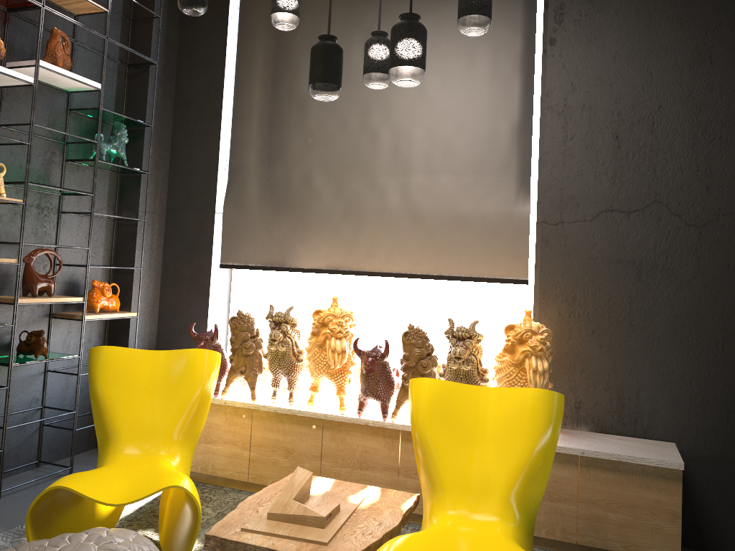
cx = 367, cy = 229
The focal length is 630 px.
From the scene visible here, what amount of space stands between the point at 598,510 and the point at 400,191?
7.03 feet

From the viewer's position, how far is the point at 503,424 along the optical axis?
8.47 feet

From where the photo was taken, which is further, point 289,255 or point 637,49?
point 289,255

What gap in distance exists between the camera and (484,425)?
262cm

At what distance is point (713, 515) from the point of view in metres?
3.22

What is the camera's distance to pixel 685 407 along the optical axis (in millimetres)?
3297

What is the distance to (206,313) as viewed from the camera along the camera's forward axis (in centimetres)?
460

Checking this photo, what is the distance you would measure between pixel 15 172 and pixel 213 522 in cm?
232

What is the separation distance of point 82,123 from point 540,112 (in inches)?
118

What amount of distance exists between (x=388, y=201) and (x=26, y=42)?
241cm

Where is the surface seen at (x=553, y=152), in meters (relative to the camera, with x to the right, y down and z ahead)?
(1.07, -0.44, 3.63)

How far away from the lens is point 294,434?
3.62 metres

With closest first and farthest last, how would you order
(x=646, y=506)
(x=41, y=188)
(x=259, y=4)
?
(x=646, y=506)
(x=41, y=188)
(x=259, y=4)

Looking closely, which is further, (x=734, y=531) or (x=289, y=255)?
(x=289, y=255)

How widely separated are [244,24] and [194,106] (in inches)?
28.0

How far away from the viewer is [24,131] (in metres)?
3.82

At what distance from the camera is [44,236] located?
13.1 ft

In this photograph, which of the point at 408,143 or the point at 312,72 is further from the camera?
the point at 408,143

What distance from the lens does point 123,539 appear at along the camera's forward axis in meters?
2.19

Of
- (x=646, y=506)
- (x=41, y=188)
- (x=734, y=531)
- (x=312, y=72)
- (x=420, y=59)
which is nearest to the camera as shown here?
(x=420, y=59)

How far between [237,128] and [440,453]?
9.57 ft

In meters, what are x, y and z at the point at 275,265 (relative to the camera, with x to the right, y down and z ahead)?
(-0.64, 0.25, 4.45)

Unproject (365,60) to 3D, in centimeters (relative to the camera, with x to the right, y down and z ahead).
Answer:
(-1, -71, 266)
